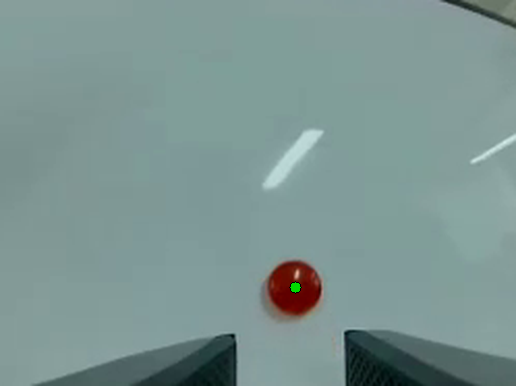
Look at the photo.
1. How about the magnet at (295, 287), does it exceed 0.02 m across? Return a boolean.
True
